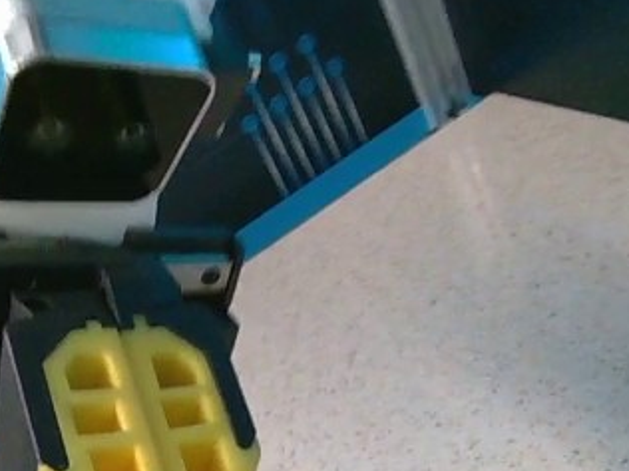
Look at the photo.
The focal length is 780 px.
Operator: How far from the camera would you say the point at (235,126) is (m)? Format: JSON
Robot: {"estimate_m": 0.843}
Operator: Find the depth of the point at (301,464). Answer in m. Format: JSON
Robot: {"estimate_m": 0.543}
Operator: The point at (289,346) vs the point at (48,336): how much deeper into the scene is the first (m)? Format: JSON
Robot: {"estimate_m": 0.494}
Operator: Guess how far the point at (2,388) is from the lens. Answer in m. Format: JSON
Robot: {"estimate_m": 0.161}
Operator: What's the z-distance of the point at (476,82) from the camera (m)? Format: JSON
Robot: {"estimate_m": 0.899}
